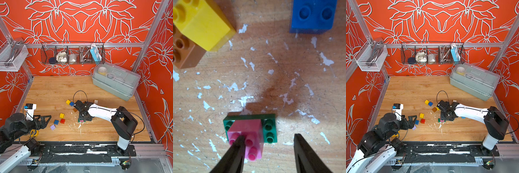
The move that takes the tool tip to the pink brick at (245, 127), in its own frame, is 0.024 metres left, 0.009 metres up and 0.006 metres forward.
